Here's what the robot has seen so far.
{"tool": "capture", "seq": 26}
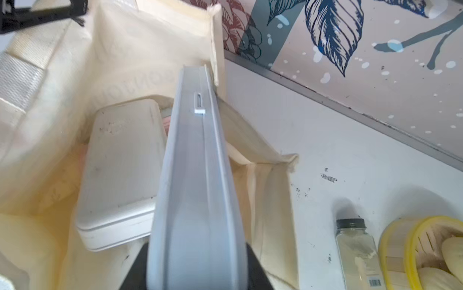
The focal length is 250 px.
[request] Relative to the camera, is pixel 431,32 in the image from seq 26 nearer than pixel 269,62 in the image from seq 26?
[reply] yes
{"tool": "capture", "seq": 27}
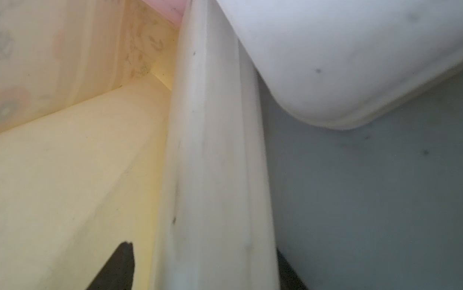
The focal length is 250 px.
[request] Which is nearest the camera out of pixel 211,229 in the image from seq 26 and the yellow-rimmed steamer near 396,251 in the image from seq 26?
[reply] pixel 211,229 in the image from seq 26
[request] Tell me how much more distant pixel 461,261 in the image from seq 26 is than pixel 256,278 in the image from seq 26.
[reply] ~38.2 cm
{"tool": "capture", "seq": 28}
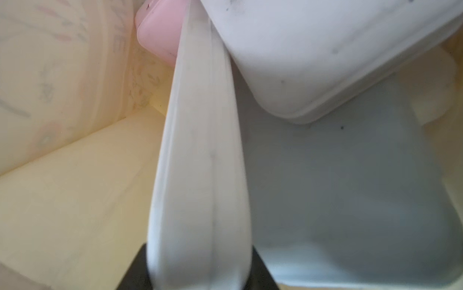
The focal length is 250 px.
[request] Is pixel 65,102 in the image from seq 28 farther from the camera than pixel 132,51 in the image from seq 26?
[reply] no
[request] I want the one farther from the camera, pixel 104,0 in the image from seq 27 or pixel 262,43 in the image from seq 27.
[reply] pixel 104,0 in the image from seq 27
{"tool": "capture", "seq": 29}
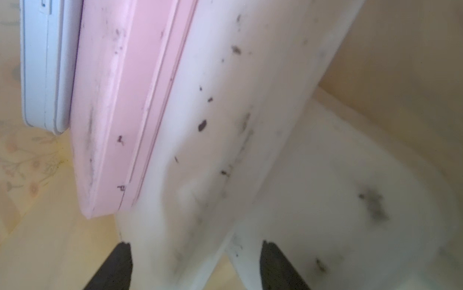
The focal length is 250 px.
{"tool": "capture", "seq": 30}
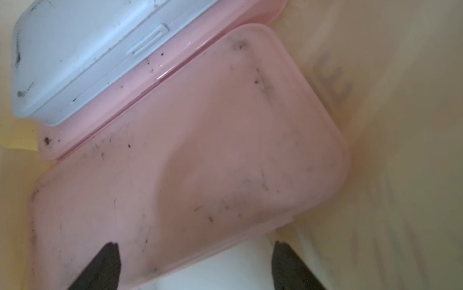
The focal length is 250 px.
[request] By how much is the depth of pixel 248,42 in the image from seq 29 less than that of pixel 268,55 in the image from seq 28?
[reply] 2.7 cm
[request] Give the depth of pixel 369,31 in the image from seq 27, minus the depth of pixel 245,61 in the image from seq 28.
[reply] -4.7 cm
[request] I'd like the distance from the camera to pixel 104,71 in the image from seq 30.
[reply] ~13.2 cm
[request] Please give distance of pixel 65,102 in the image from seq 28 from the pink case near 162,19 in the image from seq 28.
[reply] ~8.5 cm
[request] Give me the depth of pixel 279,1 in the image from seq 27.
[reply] ~7.7 cm
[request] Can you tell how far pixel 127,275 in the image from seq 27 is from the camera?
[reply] ~8.9 cm
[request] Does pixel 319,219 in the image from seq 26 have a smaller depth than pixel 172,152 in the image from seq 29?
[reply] no
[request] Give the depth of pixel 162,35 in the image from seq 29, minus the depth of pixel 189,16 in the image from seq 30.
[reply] -3.0 cm
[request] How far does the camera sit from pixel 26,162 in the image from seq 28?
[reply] ~12.4 cm
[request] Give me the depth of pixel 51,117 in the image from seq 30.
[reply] ~14.7 cm
